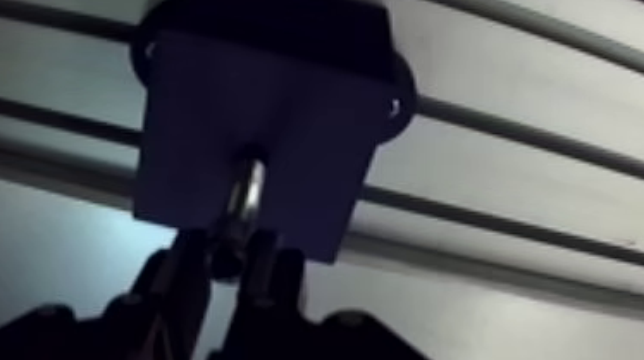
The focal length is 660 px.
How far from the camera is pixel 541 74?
267mm

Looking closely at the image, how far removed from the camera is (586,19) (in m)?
0.252

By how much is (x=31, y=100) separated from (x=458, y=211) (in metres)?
0.210

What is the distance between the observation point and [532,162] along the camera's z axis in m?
0.292

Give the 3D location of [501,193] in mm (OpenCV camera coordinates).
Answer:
(84, 6, 301)

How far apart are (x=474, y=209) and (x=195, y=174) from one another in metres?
0.146

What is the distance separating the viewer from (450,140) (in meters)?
0.287

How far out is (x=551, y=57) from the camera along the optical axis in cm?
26.3

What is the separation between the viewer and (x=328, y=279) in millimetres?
323

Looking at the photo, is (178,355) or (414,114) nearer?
(178,355)

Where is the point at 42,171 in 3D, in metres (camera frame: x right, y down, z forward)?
(-0.135, -0.005, 0.298)

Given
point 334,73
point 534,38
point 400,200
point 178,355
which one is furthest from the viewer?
point 400,200

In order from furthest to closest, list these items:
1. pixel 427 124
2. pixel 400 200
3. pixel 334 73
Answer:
1. pixel 400 200
2. pixel 427 124
3. pixel 334 73

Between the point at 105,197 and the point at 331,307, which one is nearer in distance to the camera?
the point at 105,197

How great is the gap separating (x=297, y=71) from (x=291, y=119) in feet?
0.055

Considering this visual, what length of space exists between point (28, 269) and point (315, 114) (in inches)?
8.15

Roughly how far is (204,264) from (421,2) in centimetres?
14.5

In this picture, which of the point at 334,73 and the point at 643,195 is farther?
the point at 643,195

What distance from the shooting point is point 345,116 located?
20.4 cm

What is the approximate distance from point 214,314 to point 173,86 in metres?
0.170

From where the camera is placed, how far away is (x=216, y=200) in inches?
8.77

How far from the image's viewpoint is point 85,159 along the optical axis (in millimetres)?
301

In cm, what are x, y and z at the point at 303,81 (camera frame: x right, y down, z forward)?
(-0.5, -2.9, 19.7)
